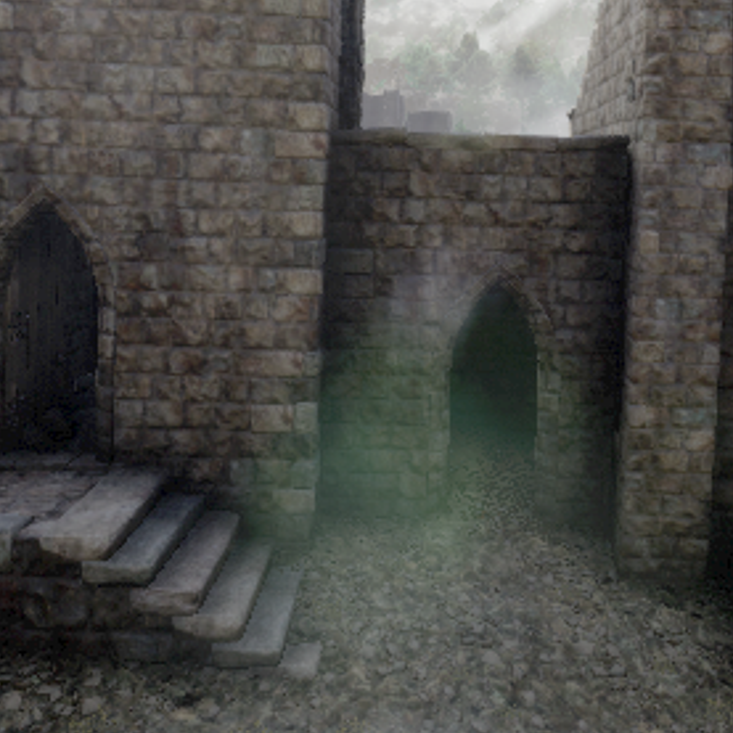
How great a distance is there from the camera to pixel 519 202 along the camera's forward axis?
1345 centimetres

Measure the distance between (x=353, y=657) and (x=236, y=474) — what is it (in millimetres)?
3246

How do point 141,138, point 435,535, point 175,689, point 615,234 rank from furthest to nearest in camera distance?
1. point 435,535
2. point 615,234
3. point 141,138
4. point 175,689

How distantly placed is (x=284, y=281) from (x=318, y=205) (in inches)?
49.4

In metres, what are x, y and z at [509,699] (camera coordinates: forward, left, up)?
(11.45, -1.85, -4.00)

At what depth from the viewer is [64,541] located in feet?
37.8

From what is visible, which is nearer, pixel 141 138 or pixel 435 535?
pixel 141 138

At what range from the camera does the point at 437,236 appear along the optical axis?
13696 mm

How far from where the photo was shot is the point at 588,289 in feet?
44.9

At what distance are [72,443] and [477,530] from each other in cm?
655

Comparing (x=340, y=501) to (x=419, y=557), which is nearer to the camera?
(x=419, y=557)

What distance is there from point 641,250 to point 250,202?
590 cm

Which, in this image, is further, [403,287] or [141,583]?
[403,287]

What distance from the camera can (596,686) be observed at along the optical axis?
1165 centimetres

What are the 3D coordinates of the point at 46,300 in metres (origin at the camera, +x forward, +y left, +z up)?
(14.52, 5.13, 1.21)

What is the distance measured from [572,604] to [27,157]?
10320mm

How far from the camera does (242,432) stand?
1353cm

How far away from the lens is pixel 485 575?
44.2 feet

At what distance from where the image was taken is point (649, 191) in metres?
12.0

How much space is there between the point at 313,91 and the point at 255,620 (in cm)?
728

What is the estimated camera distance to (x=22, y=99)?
41.5ft

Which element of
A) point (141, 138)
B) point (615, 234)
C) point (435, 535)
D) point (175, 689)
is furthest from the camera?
point (435, 535)

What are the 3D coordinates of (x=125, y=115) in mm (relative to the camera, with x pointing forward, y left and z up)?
(12565, 3552, 3786)
